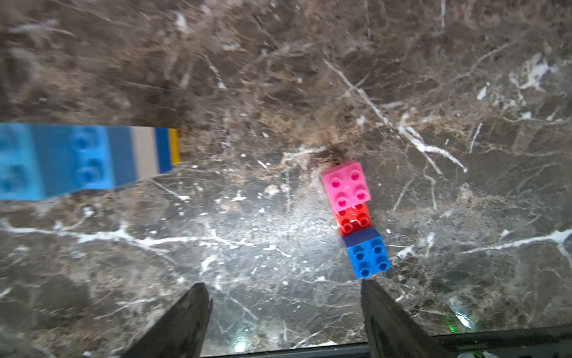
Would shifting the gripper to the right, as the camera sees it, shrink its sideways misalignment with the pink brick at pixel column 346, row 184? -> yes
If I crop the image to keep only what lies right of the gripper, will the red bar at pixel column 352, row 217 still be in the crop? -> yes
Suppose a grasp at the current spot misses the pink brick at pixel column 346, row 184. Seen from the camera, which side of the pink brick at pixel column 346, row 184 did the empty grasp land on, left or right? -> left
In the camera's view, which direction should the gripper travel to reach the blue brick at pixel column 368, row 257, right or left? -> right
